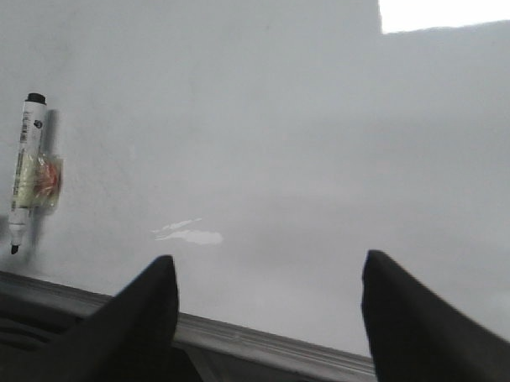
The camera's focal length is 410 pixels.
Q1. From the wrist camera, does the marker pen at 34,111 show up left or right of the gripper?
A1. left

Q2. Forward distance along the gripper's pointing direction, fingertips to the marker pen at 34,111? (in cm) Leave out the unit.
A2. 25.3

